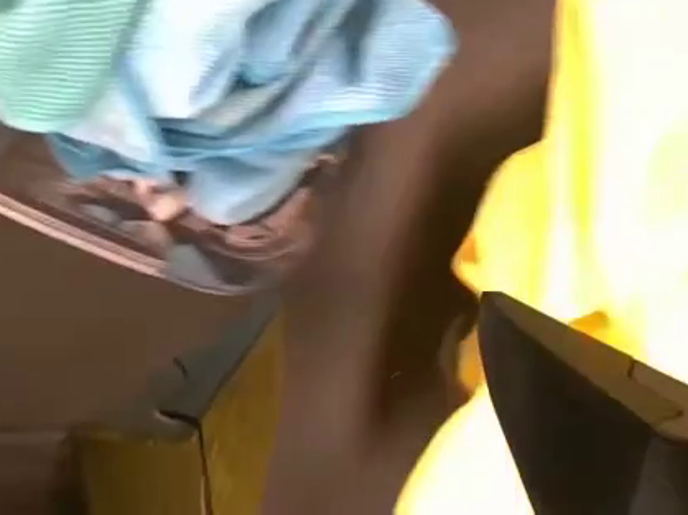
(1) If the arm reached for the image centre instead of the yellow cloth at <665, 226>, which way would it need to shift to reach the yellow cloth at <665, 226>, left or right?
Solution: right
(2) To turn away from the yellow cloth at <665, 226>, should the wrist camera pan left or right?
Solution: left
